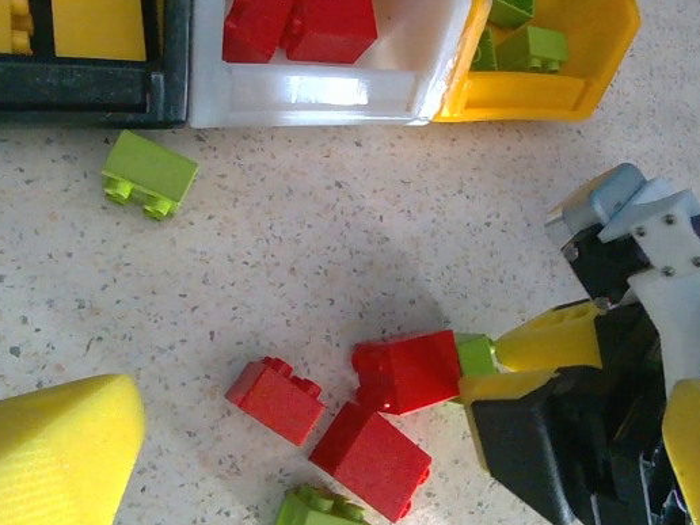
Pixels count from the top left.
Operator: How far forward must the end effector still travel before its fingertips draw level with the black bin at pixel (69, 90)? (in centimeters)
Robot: 12.4 cm
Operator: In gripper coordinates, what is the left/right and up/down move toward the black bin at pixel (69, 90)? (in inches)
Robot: 4.9 in left, 1.0 in up
